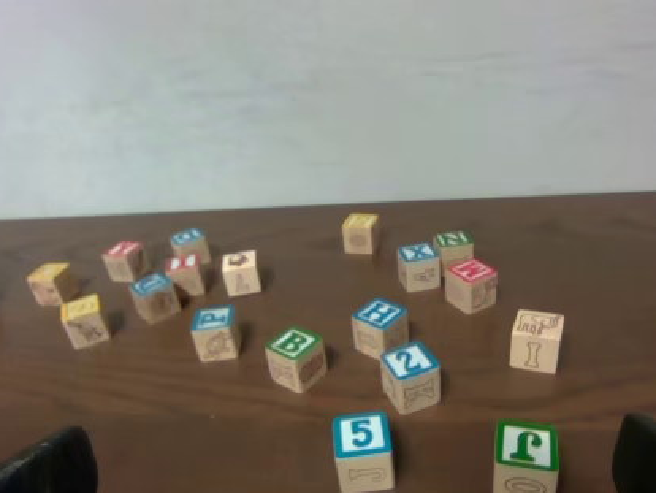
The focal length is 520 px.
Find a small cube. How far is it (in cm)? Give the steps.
Pixel: (536, 333)
Endpoints: (532, 370), (540, 312)
Size in pixels = sqrt((540 - 532)^2 + (370 - 312)^2) = 59 px
Actual size ≈ 3.9 cm
Depth = focal length * actual size / size in pixels = 520 * 3.9 / 59 = 34.4 cm
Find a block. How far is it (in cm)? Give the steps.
Pixel: (365, 460)
Endpoints: (359, 414), (368, 490)
Size in pixels = sqrt((368 - 359)^2 + (490 - 414)^2) = 77 px
Actual size ≈ 4.0 cm
Depth = focal length * actual size / size in pixels = 520 * 4.0 / 77 = 27.0 cm
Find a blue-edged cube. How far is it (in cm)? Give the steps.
Pixel: (382, 317)
Endpoints: (354, 330), (408, 325)
Size in pixels = sqrt((408 - 354)^2 + (330 - 325)^2) = 54 px
Actual size ≈ 3.8 cm
Depth = focal length * actual size / size in pixels = 520 * 3.8 / 54 = 36.6 cm
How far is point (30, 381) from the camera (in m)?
0.400
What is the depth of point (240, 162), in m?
0.620
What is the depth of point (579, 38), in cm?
50.2
